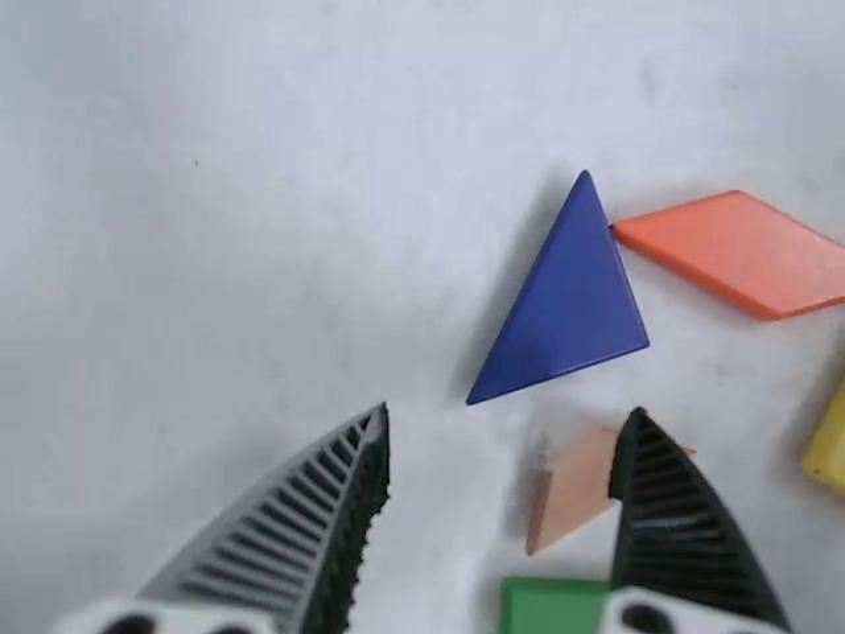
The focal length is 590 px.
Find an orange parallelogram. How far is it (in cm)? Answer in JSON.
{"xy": [740, 252], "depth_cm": 14.4}
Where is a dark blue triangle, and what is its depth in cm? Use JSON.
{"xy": [568, 304], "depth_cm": 13.9}
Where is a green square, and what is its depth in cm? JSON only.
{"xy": [548, 606], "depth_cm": 13.7}
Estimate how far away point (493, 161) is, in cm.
14.9
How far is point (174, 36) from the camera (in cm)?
15.2
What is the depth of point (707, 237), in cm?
14.4
